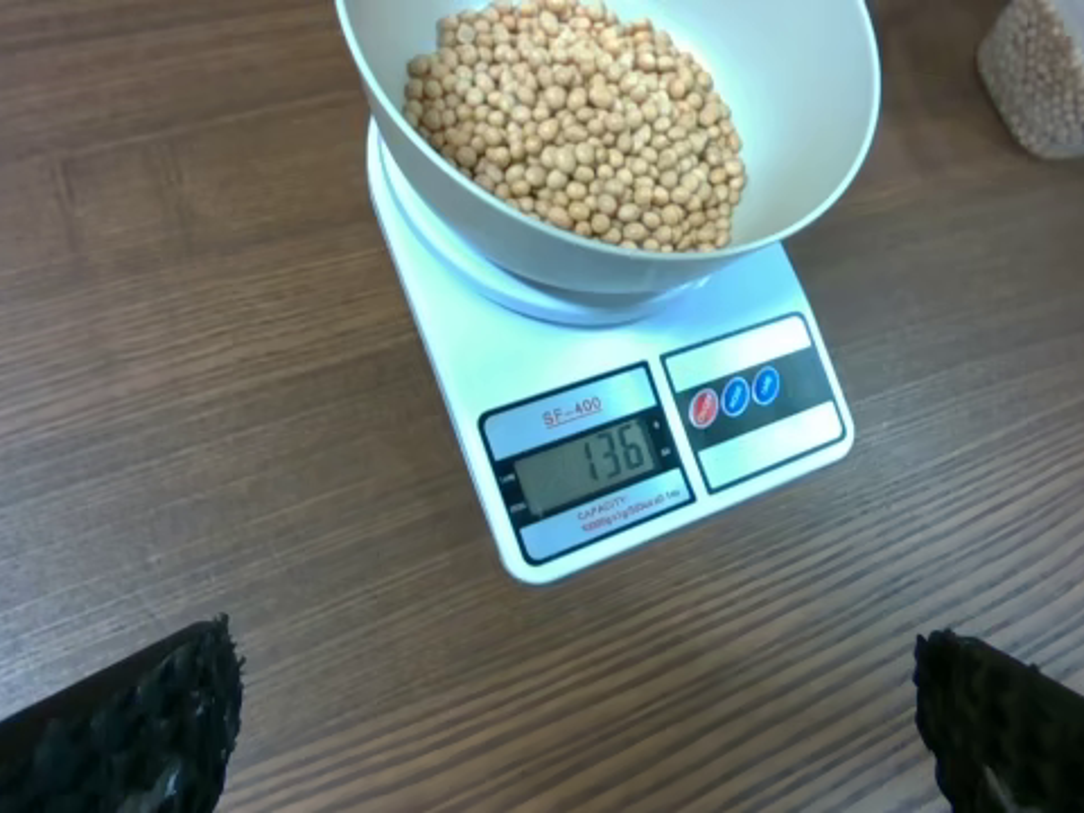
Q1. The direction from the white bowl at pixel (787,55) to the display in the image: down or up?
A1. Down.

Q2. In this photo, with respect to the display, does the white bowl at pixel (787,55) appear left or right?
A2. Right.

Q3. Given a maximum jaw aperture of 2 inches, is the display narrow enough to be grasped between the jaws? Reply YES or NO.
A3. YES.

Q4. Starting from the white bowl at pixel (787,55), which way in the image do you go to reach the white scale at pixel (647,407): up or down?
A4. Down.

